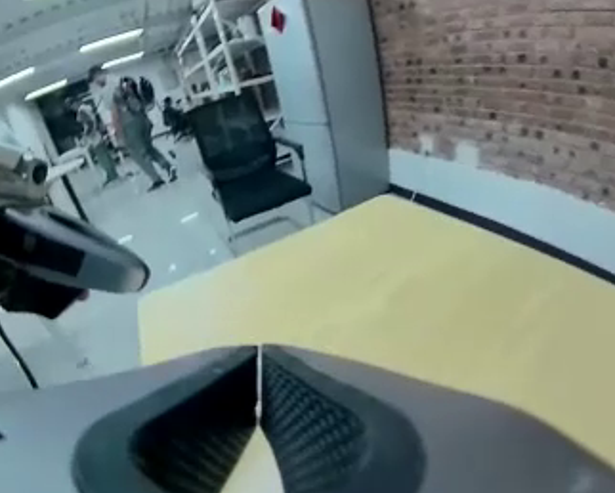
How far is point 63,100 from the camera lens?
3587mm

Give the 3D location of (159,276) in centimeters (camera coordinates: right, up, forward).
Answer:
(-95.7, -21.7, 174.0)

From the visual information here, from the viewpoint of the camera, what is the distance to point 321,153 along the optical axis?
180.7 centimetres

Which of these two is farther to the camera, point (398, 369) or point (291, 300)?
point (291, 300)

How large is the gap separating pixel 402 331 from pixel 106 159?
458.5 cm

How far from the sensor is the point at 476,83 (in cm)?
126.4

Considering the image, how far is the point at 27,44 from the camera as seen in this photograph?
2437 millimetres

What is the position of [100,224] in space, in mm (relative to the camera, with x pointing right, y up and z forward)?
(-2117, 169, 2498)

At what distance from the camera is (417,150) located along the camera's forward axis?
6.041 ft

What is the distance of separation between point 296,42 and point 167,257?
5.486 ft

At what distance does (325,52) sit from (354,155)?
0.685 meters

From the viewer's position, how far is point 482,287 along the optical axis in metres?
0.402

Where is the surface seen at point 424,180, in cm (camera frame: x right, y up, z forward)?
(80.7, 42.8, 189.4)

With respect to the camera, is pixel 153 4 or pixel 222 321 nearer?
pixel 222 321

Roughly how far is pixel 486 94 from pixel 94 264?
1715mm

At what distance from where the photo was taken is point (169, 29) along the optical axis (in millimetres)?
3722

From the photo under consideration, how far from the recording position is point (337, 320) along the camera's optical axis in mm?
400

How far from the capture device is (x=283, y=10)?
1.329 m

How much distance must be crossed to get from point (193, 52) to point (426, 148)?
4.148 meters

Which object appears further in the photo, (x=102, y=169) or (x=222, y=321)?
(x=102, y=169)

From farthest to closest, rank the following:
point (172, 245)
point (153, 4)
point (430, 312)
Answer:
point (153, 4) → point (172, 245) → point (430, 312)

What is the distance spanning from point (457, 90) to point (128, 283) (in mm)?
1765

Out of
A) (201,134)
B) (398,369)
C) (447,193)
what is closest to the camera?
(398,369)
